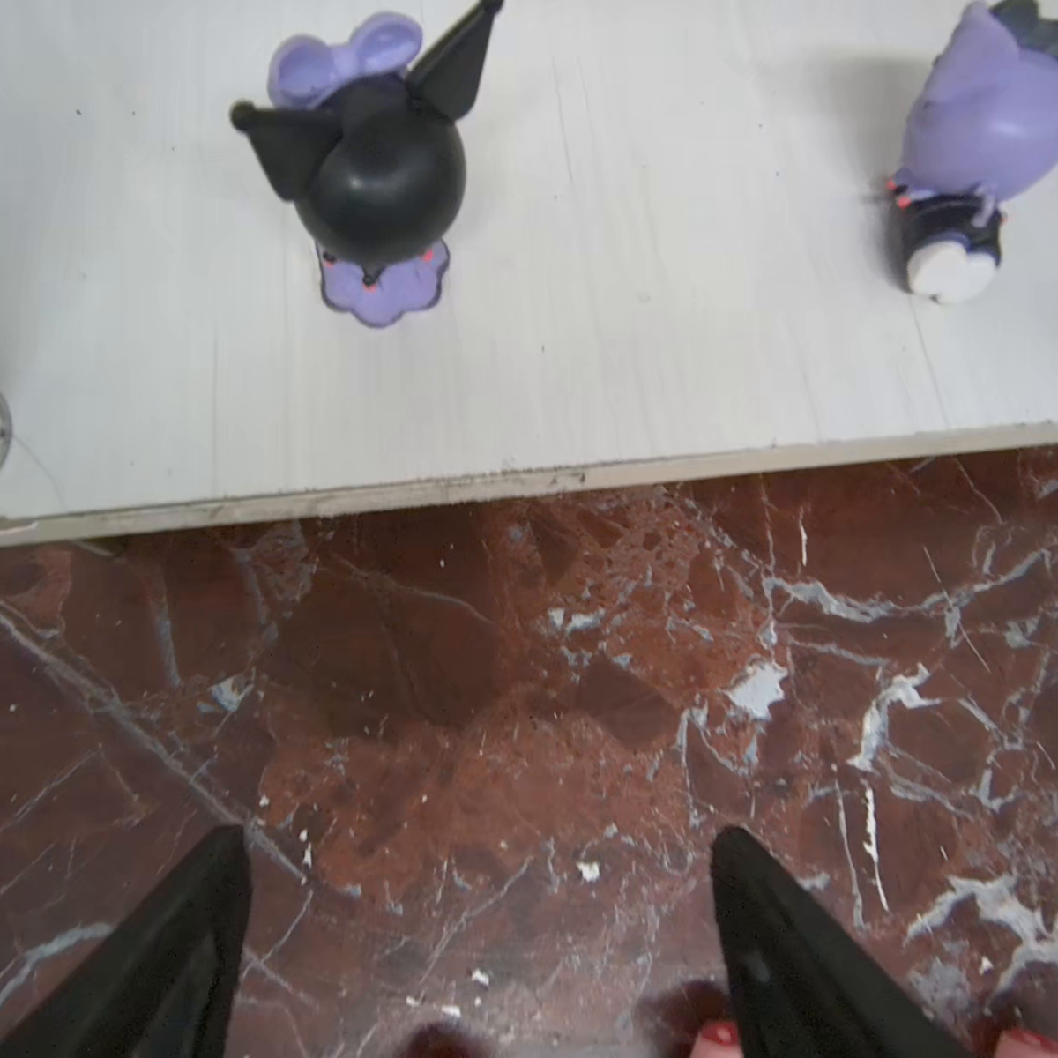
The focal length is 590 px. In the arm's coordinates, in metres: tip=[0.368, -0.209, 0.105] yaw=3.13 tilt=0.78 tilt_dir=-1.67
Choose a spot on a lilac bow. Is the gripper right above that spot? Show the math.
Lilac bow: at (310, 68)
Where the gripper would land: (462, 795)
Error right in the image ~ -0.033 m
Error up in the image ~ 0.127 m
Image right, in the arm's axes = (cos(yaw), sin(yaw)) = (cos(3.13), sin(3.13)) = (-1.000, 0.012)
Image up, in the arm's axes = (-sin(yaw), cos(yaw)) = (-0.012, -1.000)
Move = error right * image right + error up * image up = -0.033 * (-1.000, 0.012) + 0.127 * (-0.012, -1.000) = (0.031, -0.127) m
Target = tip + move = (0.368, -0.209) + (0.031, -0.127) = (0.399, -0.336) m
Distance to move = sqrt(0.031**2 + (-0.127)**2) = 0.131 m
Lined up (within 0.02 m)? 0.131 >= 0.02, so no
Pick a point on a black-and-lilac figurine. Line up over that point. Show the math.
Black-and-lilac figurine: at (358, 145)
Where the gripper would land: (462, 795)
Error right in the image ~ -0.024 m
Error up in the image ~ 0.116 m
Image right, in the arm's axes = (cos(yaw), sin(yaw)) = (cos(3.13), sin(3.13)) = (-1.000, 0.012)
Image up, in the arm's axes = (-sin(yaw), cos(yaw)) = (-0.012, -1.000)
Move = error right * image right + error up * image up = -0.024 * (-1.000, 0.012) + 0.116 * (-0.012, -1.000) = (0.023, -0.116) m
Target = tip + move = (0.368, -0.209) + (0.023, -0.116) = (0.391, -0.325) m
Distance to move = sqrt(0.023**2 + (-0.116)**2) = 0.118 m
Lined up before the move (within 0.02 m)? 0.118 >= 0.02, so no
